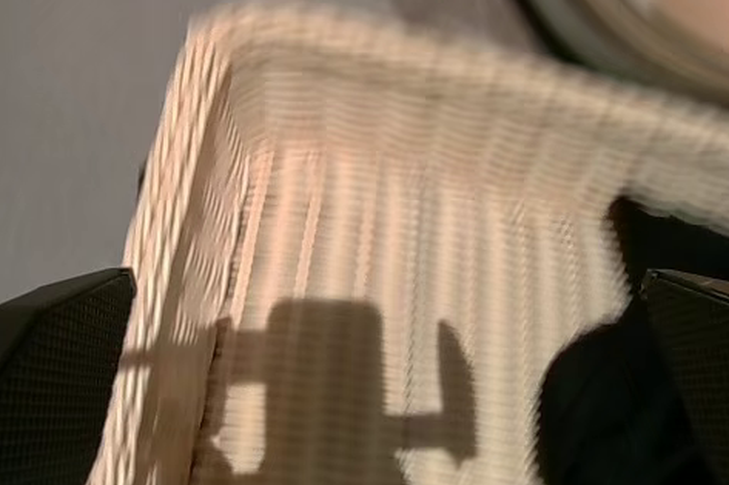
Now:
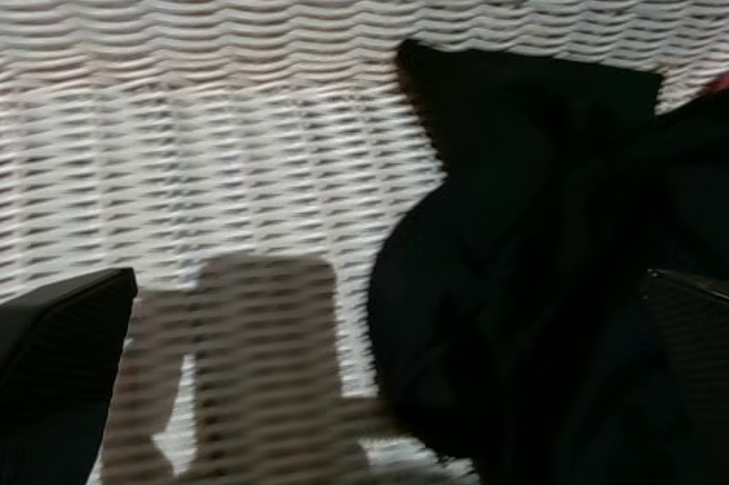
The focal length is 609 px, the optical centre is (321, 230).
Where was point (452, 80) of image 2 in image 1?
[649, 238]
